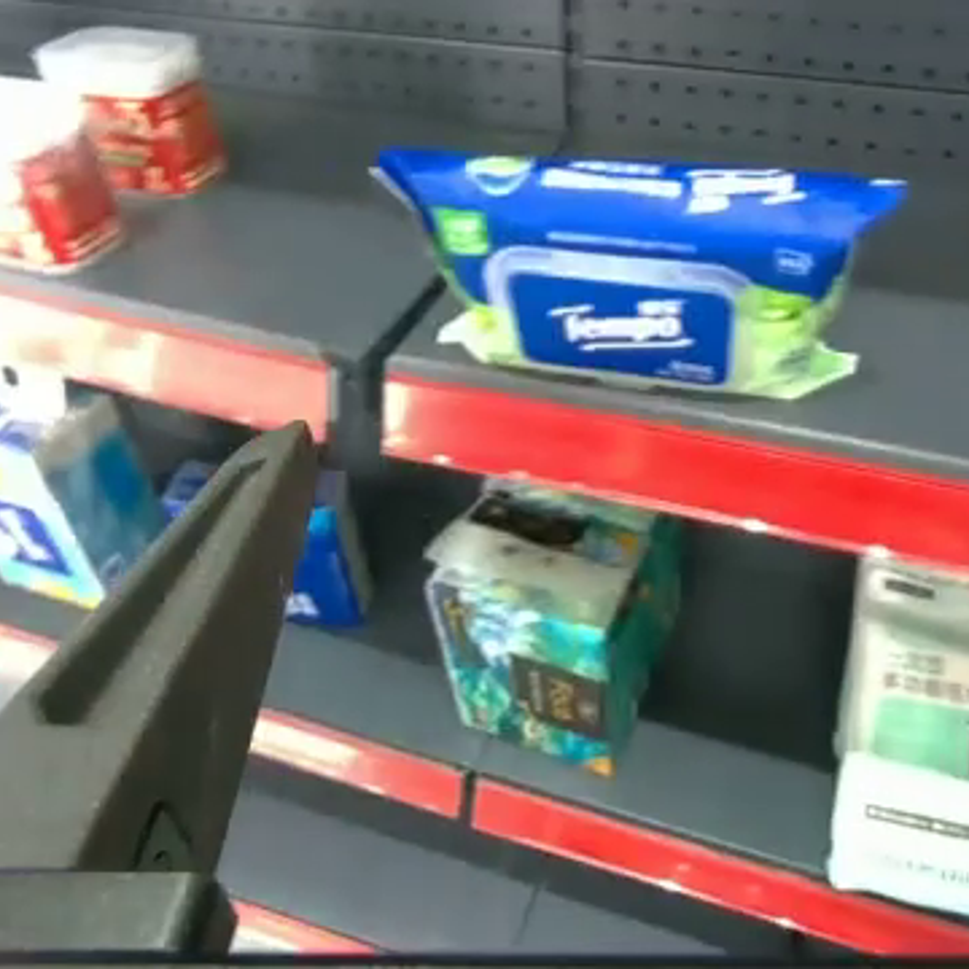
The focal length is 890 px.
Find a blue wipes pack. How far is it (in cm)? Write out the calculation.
Position in the image: (639, 265)
Edges: (623, 382), (640, 162)
Apparent size = √((640 − 623)² + (382 − 162)²) = 221 px
True size ≈ 9.0 cm
Distance = focal length × true size / apparent size = 890 × 9.0 / 221 = 36.2 cm
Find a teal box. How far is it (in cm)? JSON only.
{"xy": [550, 620], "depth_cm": 54.2}
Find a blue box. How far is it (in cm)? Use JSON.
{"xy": [41, 499], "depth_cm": 64.3}
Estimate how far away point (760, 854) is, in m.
0.607
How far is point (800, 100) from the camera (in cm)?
53.4
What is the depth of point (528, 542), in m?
0.574
